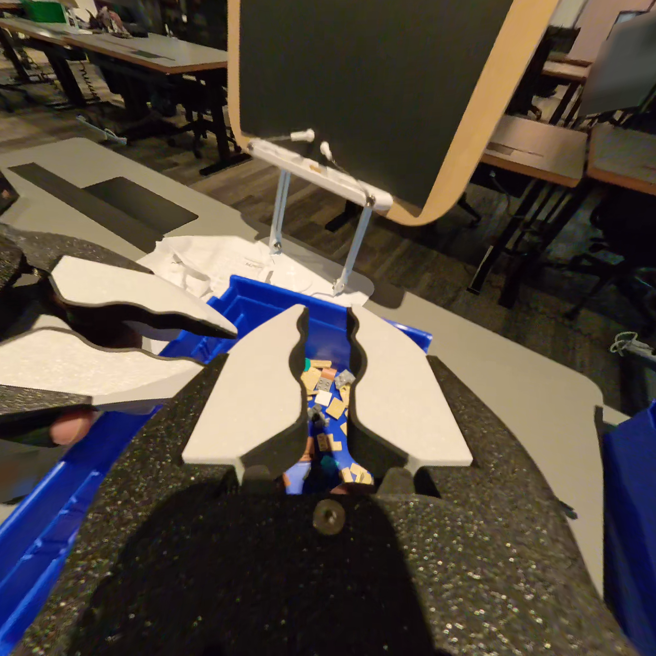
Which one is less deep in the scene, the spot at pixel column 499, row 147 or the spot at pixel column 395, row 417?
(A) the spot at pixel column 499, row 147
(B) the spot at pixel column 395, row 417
(B)
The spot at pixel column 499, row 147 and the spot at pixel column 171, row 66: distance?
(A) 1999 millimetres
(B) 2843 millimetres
(A)
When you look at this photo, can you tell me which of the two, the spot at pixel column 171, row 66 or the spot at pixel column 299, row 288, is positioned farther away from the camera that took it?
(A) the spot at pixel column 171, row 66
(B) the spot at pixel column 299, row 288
(A)
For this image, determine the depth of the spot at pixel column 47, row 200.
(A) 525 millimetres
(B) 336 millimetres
(A)
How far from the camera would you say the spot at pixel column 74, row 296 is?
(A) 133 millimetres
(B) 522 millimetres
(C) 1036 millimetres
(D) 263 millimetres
(A)
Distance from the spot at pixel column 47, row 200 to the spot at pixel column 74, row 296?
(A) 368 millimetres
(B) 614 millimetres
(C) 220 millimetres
(B)
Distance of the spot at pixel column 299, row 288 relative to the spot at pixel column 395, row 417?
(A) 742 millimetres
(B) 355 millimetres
(B)
